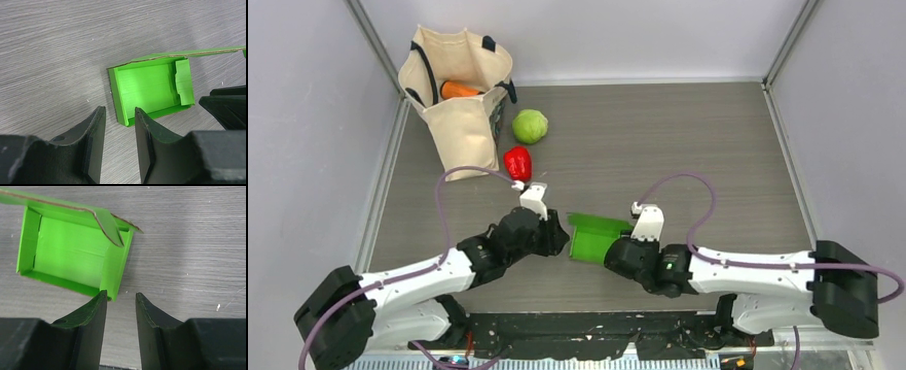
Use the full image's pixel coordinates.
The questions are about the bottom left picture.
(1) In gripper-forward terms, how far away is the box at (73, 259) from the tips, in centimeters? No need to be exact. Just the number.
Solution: 6
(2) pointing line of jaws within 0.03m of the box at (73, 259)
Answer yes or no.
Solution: No.
